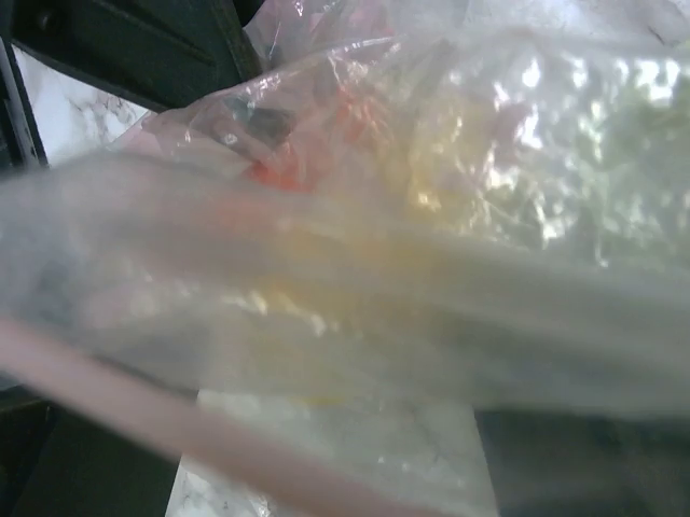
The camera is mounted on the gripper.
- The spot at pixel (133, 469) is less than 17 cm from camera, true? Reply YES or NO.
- YES
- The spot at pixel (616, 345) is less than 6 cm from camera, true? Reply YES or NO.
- NO
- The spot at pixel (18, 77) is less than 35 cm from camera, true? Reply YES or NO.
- YES
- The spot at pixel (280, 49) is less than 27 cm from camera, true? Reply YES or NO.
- YES
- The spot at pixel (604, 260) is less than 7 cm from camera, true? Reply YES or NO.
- NO
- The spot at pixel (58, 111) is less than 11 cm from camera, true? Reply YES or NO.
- NO
